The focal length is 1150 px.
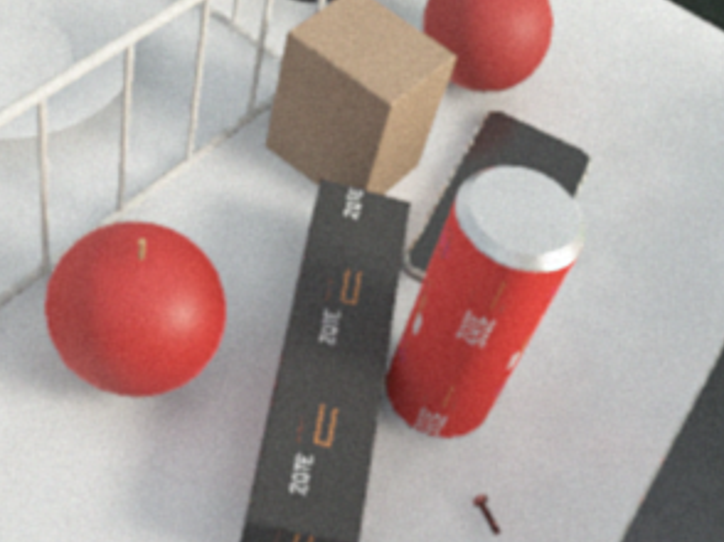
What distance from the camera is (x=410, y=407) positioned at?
52.2cm

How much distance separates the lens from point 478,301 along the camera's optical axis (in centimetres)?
45.5

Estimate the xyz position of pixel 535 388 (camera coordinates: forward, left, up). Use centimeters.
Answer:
(56.7, -8.6, -5.8)

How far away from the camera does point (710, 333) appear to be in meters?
0.614

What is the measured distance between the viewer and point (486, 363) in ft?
1.588

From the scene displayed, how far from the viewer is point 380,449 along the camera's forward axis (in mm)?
525

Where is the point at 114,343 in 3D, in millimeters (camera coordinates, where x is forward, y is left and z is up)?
(467, 100, -30)

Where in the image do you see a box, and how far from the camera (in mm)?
[355, 94], 565 mm

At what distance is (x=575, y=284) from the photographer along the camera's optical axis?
24.25 inches

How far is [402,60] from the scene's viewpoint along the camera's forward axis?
576mm

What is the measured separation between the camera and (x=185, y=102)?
64.0 centimetres
